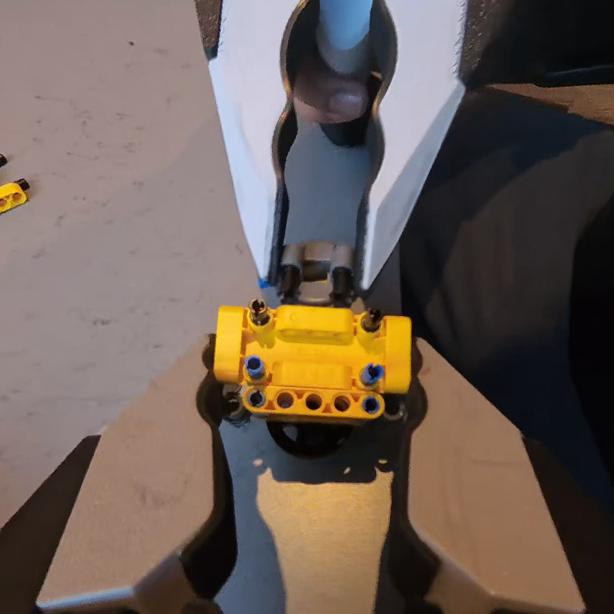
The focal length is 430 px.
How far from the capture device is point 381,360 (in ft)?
0.406

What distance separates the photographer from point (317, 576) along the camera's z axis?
135mm

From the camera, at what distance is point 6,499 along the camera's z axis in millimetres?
155

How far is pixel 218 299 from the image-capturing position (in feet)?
0.665

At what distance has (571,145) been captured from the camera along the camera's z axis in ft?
1.153

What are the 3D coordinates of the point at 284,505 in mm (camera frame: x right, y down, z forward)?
(-9, 75, 149)

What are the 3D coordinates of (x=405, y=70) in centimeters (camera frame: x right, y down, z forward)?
(2.8, -6.4, 13.4)

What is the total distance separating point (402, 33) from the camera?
136 mm

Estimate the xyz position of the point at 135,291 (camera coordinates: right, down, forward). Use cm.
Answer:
(-8.1, -0.4, 20.7)

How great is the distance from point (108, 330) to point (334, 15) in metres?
0.151

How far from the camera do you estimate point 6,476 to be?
0.160 m

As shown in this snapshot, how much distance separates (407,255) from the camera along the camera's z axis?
0.334m

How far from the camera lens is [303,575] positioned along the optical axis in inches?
5.31
